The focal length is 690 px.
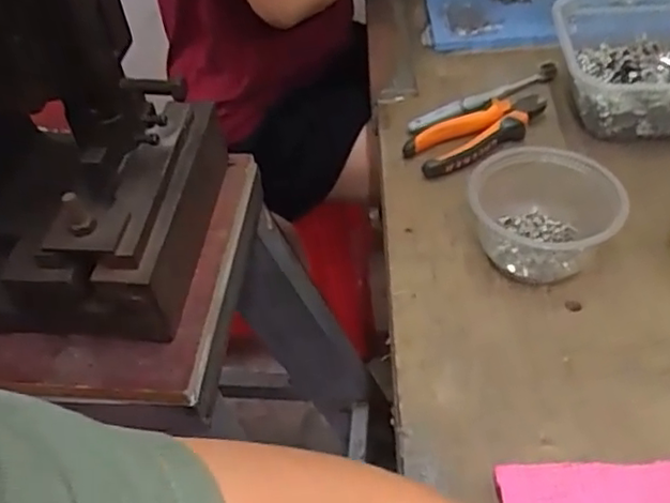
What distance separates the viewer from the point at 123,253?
20.66 inches

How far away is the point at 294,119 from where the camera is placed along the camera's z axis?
936mm

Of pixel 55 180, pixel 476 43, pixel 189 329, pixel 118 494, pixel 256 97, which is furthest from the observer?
pixel 256 97

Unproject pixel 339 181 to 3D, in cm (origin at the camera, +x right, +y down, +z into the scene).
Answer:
(0.7, -9.8, 96.7)

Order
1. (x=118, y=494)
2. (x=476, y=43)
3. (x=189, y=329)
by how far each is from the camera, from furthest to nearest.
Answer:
(x=476, y=43) > (x=189, y=329) > (x=118, y=494)

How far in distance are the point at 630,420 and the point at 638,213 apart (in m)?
0.202

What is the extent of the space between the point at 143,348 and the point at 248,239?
0.639ft

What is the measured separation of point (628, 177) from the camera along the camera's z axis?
61.0 centimetres

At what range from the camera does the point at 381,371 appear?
1.252 meters

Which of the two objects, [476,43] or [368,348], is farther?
[368,348]

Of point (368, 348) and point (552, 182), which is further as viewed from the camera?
point (368, 348)

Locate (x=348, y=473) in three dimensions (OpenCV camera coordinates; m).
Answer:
(0.007, 0.111, 0.343)

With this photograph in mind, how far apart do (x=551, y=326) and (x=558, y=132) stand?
0.824ft

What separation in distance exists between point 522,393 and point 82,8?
391mm

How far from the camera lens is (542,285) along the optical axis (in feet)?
1.761

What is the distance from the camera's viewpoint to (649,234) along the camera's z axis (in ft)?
1.875

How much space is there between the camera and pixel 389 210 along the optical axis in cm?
60.6

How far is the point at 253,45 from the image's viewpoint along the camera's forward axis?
3.283 feet

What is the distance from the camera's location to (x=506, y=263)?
1.776 ft

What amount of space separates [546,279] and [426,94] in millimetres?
298

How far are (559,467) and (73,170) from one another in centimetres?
40.1

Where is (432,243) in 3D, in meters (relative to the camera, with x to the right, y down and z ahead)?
(0.081, -0.007, 0.573)

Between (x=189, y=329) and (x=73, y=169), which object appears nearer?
(x=73, y=169)
